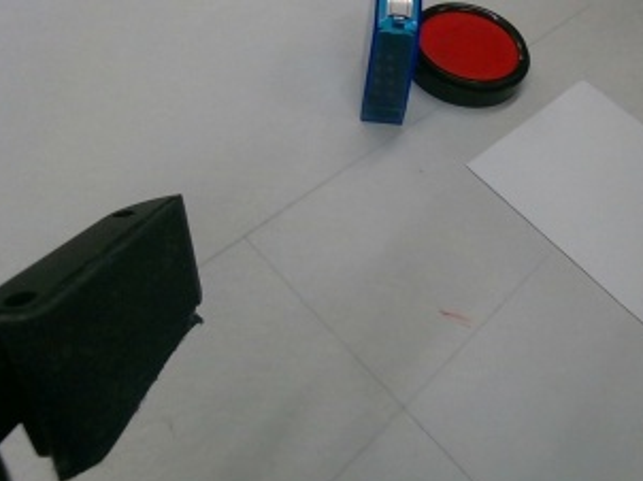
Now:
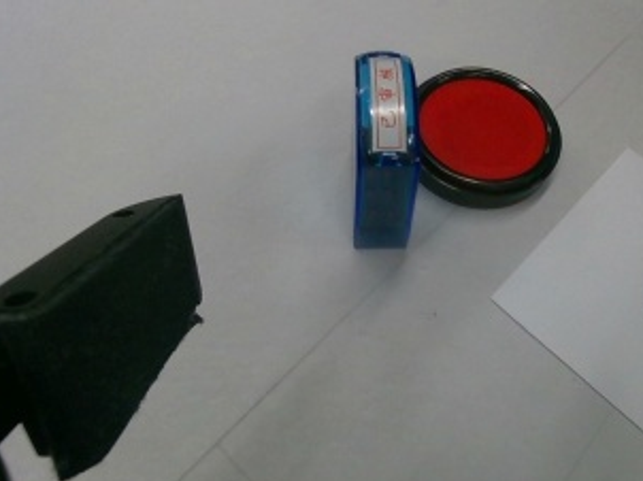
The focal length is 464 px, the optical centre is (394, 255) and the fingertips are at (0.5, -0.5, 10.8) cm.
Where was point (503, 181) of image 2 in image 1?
[483, 82]
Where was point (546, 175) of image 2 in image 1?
[516, 83]
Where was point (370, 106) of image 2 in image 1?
out of view
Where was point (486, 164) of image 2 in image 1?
[470, 69]
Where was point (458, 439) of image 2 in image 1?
[434, 254]
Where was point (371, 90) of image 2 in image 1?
out of view
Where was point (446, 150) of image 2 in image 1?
[439, 55]
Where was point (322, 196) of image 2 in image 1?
[337, 83]
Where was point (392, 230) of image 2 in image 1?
[392, 105]
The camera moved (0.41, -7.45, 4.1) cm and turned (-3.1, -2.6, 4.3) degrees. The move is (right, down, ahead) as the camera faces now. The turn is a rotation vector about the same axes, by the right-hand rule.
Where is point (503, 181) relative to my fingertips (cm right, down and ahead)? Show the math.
Match in image 1: (483, 82)
Lens distortion: small
Without the rotation = (483, 82) rotated by (3.1, 2.6, -4.3) degrees = (493, 44)
Parallax in y = 44 - 181 = -137 px
Pixels from centre = 44 - 255 = -211 px
Depth = (focal length * move down - pixels from centre * move ahead) / parallax = (464 * (-7.45) - (-211) * 4.1) / (-137) = (-3456.8 - (-865.1)) / (-137) = -2591.7 / (-137) = 18.9 cm
Right of the camera = (x - centre x) * depth / focal length = (503 - 394) * 18.9 / 464 = 4.4 cm
Down from the camera = (y - centre y) * depth / focal length = (181 - 255) * 18.9 / 464 = -3.0 cm
From the fingertips = (right, down, depth) - fingertips = (4.4, -3.0, 18.9) - (0.5, -0.5, 10.8) = (3.9, -2.5, 8.1) cm
Between the fingers? no
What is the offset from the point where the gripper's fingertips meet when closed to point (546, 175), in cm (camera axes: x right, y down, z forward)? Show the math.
Match in image 1: (516, 83)
Lens distortion: small
Without the rotation = (516, 83) rotated by (3.1, 2.6, -4.3) degrees = (527, 42)
Parallax in y = 42 - 175 = -133 px
Pixels from centre = 42 - 255 = -213 px
Depth = (focal length * move down - pixels from centre * move ahead) / parallax = (464 * (-7.45) - (-213) * 4.1) / (-133) = (-3456.8 - (-873.3)) / (-133) = -2583.5 / (-133) = 19.4 cm
Right of the camera = (x - centre x) * depth / focal length = (546 - 394) * 19.4 / 464 = 6.4 cm
Down from the camera = (y - centre y) * depth / focal length = (175 - 255) * 19.4 / 464 = -3.3 cm
From the fingertips = (right, down, depth) - fingertips = (6.4, -3.3, 19.4) - (0.5, -0.5, 10.8) = (5.9, -2.8, 8.6) cm
Between the fingers? no
